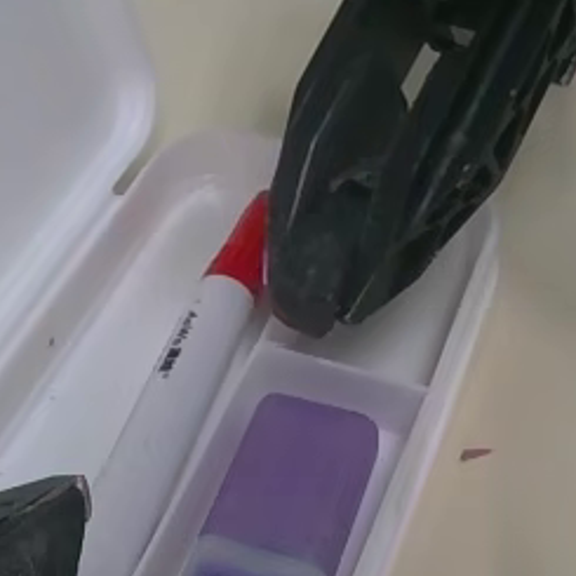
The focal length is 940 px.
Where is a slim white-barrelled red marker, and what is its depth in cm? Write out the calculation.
Position in the image: (132, 490)
Edge pixels: (122, 430), (184, 459)
Size in the image = sqrt((184 - 122)**2 + (459 - 430)**2) = 68 px
Actual size ~ 1.4 cm
Distance from the camera = focal length * actual size / size in the image = 940 * 1.4 / 68 = 19.4 cm
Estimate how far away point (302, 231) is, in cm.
18.1
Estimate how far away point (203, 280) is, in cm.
21.3
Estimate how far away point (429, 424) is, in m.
0.196
